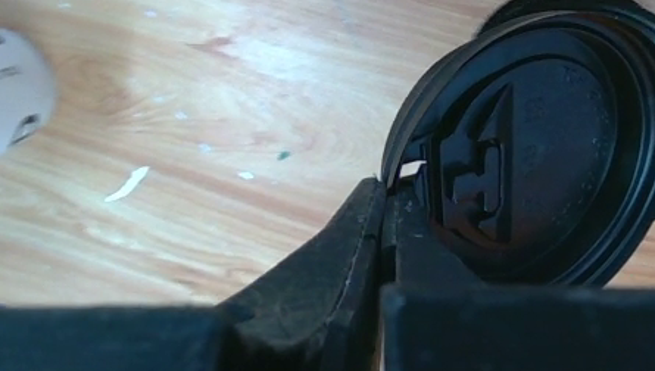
Input: Who's farther from the camera here, the spot at pixel (31, 64) or the spot at pixel (473, 354)?
Output: The spot at pixel (31, 64) is the farther one.
Input: So how far away from us is the spot at pixel (56, 111) in this picture?
Output: Depth: 0.367 meters.
Input: What's the camera's distance to the spot at pixel (170, 12)?
Output: About 0.325 meters from the camera.
Input: From the camera, how far is the spot at pixel (0, 165)?
Output: Somewhere near 0.392 meters.
Input: In this picture, how far from the camera is the spot at pixel (136, 284)?
Output: 0.401 meters, roughly.
Input: From the camera's point of view, is the spot at pixel (548, 349) more than 0.01 meters away? Answer yes or no.
Output: yes
